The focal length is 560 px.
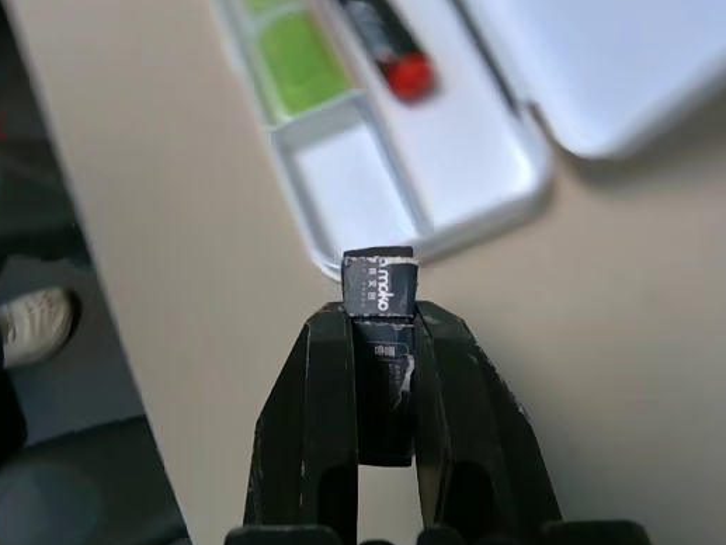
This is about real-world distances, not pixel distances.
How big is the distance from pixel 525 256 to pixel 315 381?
0.12 metres

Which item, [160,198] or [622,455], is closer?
[622,455]

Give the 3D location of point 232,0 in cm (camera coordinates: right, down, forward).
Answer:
(-5.4, -11.2, 23.0)

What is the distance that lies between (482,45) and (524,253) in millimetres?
80

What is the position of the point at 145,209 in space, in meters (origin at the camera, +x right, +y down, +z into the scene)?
(-0.084, -0.024, 0.212)

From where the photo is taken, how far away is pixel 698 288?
0.597ft

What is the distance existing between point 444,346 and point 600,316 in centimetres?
9.8

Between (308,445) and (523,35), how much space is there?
16.9 centimetres

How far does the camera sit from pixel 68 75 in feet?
0.76

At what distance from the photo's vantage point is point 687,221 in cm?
18.8

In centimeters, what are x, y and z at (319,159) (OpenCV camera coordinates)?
(-1.6, -4.2, 20.8)

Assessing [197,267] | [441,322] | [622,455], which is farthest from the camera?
[197,267]

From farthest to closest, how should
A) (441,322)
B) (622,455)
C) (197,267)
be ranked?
(197,267), (622,455), (441,322)

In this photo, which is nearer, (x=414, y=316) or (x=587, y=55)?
(x=414, y=316)

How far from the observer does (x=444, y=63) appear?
0.21m

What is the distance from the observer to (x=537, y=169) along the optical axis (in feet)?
0.64

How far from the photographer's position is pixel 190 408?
18.9 cm

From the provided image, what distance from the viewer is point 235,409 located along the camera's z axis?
7.38 inches

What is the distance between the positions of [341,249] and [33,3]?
186 millimetres

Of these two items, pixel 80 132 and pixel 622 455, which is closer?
pixel 622 455

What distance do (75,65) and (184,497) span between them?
7.23 inches

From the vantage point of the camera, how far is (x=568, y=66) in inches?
7.29

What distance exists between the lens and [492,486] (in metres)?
0.08
